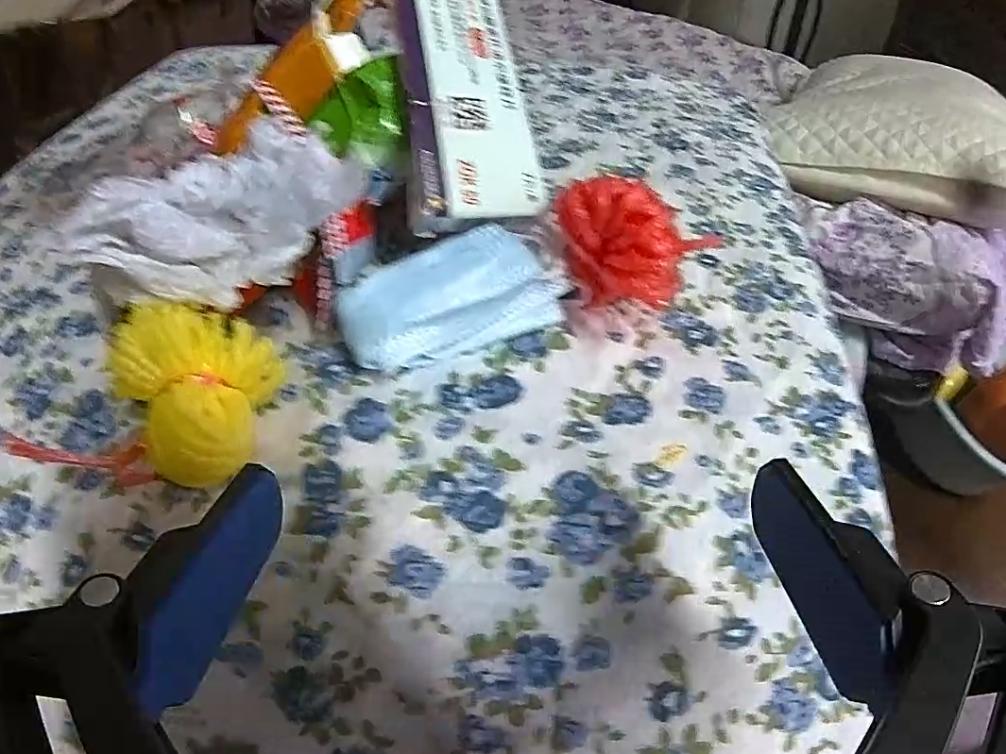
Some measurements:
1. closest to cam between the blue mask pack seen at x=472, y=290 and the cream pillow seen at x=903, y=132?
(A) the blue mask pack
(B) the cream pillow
A
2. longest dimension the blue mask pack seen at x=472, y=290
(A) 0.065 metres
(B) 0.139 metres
A
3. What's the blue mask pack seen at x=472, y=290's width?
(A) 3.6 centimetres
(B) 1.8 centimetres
A
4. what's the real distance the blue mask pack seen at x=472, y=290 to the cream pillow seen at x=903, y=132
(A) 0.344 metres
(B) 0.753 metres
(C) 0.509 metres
C
